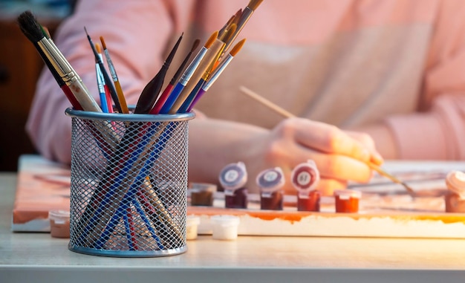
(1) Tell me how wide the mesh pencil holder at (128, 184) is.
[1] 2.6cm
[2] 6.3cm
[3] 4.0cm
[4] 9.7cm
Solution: 4
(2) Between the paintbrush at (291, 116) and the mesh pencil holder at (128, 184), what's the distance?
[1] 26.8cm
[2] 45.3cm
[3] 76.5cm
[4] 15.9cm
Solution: 1
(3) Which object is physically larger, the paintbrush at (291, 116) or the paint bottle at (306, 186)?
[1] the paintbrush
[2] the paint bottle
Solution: 1
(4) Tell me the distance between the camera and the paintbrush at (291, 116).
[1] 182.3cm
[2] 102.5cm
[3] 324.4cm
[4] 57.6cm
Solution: 2
